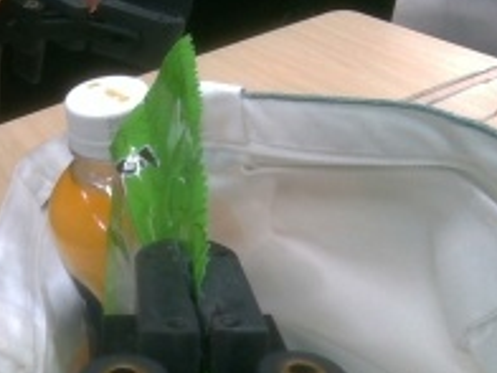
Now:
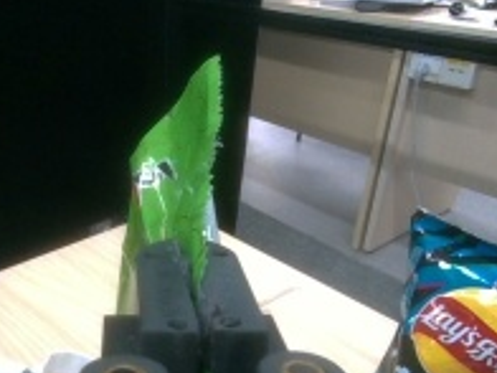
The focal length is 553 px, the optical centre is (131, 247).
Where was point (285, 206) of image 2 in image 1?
hidden
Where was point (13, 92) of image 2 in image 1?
out of view
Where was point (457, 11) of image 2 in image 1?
out of view
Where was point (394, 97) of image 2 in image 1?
out of view
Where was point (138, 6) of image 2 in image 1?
out of view
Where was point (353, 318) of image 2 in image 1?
out of view
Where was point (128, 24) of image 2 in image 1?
out of view
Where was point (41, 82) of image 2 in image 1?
out of view
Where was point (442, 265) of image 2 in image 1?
out of view
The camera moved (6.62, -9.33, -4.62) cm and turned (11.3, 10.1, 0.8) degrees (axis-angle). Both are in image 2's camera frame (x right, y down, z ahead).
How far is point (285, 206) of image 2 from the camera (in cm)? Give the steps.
In image 1: hidden, so can't triangulate
Depth by eye ≈ 207.6 cm
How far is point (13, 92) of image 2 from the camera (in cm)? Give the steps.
In image 1: out of view, so can't triangulate
Depth by eye ≈ 135.9 cm
